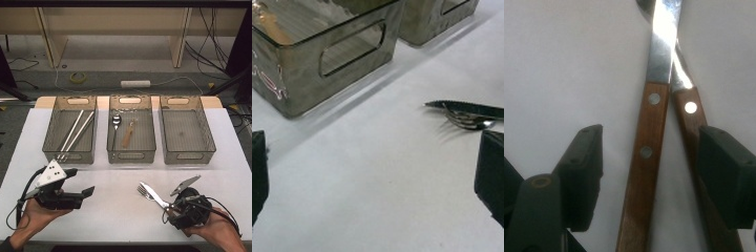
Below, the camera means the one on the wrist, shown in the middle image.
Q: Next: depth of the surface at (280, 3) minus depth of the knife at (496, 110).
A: The gap is 10.0 cm.
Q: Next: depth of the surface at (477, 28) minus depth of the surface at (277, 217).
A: The gap is 22.2 cm.
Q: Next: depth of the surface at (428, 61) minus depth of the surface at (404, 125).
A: The gap is 7.5 cm.
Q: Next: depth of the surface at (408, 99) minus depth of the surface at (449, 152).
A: The gap is 3.9 cm.
